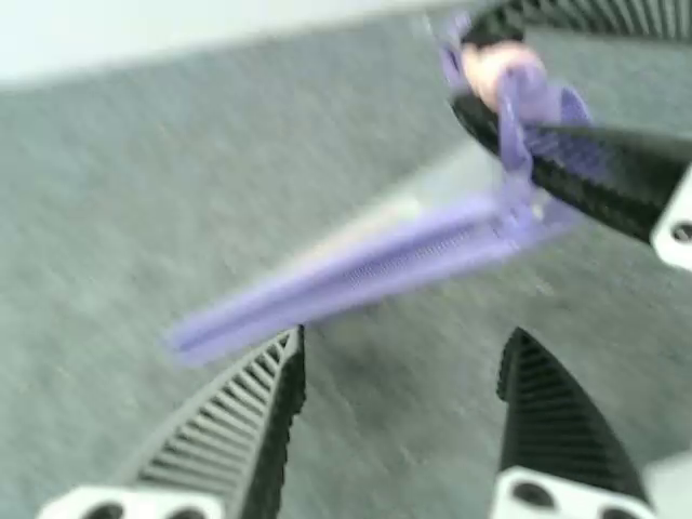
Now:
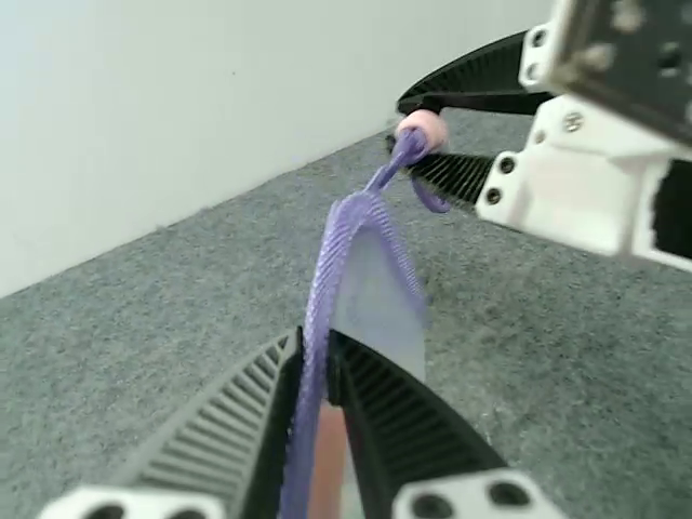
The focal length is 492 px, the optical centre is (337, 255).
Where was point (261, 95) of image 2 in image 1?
out of view
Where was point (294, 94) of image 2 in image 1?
out of view
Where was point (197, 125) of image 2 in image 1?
out of view
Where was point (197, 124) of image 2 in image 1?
out of view
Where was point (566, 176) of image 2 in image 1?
out of view
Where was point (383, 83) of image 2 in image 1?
out of view
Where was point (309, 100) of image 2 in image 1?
out of view
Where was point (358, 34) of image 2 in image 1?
out of view
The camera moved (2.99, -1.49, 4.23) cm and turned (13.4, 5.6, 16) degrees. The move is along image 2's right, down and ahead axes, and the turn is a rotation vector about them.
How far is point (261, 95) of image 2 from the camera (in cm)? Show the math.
Match in image 1: out of view, so can't triangulate
Estimated depth ≈ 50.5 cm
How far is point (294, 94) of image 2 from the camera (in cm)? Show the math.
Match in image 1: out of view, so can't triangulate
Estimated depth ≈ 52.2 cm
